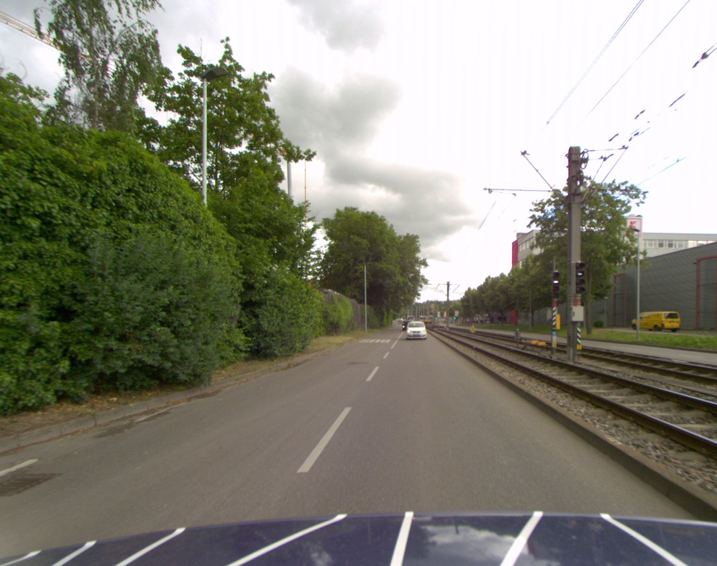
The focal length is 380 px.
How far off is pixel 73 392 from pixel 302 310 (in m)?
8.95

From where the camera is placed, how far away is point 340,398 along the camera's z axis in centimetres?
842

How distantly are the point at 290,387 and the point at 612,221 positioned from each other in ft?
116

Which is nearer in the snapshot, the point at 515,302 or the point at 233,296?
the point at 233,296

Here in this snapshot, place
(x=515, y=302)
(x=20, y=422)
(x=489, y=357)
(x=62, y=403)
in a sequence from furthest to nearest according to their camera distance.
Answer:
(x=515, y=302)
(x=489, y=357)
(x=62, y=403)
(x=20, y=422)

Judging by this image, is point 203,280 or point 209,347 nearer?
point 203,280

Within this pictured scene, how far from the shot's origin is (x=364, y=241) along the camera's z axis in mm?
48688

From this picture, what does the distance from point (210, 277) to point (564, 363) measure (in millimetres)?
11002

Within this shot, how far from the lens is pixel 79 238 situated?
22.5ft

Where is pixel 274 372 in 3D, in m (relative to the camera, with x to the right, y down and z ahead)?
(-2.62, 2.96, 12.60)

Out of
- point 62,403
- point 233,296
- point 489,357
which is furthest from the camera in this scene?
point 489,357

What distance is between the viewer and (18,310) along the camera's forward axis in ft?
19.9

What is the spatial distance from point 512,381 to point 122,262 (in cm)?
837

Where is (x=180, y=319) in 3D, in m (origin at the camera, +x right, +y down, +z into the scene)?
(-3.37, 0.75, 7.92)

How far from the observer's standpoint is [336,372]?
12617 mm

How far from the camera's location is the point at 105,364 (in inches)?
270

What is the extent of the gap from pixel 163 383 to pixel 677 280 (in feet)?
170

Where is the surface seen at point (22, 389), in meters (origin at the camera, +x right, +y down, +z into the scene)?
(-4.65, 1.54, 5.95)

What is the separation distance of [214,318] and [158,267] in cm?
215

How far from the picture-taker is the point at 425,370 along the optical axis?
1218cm

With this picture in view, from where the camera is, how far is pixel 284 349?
46.6 feet

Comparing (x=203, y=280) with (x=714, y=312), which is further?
(x=714, y=312)

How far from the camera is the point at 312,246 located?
16432mm
